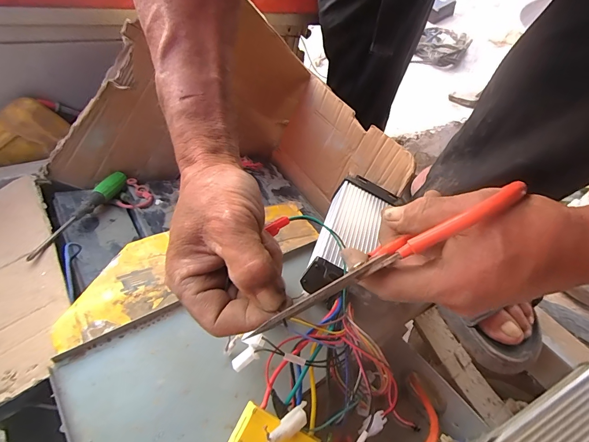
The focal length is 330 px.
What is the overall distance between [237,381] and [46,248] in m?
0.24

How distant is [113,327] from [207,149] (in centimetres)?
18.4

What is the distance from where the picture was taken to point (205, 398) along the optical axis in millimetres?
277

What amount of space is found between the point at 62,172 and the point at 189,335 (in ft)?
0.93

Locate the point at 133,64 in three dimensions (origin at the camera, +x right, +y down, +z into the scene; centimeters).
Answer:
(-19.8, -19.1, 41.1)

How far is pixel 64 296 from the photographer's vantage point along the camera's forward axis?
31.2 centimetres

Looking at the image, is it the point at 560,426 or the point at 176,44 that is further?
the point at 560,426

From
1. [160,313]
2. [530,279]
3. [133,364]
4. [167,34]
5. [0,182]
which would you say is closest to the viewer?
[530,279]

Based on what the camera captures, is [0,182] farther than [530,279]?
Yes

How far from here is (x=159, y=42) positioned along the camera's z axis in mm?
253

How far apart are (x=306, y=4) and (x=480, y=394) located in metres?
0.70

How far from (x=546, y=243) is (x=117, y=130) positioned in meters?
0.47

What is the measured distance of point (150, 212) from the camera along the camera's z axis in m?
0.44

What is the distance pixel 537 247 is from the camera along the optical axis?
188 mm

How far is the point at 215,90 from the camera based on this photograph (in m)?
0.26

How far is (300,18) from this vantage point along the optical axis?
0.60m

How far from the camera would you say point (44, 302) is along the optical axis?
1.006ft

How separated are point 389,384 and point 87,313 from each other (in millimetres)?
273

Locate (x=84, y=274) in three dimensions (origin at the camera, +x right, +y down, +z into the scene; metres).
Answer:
(-0.227, 0.058, 0.362)

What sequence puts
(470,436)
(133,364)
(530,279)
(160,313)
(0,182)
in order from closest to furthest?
(530,279), (133,364), (160,313), (470,436), (0,182)

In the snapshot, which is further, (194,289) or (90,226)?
(90,226)

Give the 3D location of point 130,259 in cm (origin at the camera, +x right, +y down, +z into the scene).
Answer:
(-17.1, 4.0, 35.0)

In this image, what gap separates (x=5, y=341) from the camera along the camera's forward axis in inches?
11.41
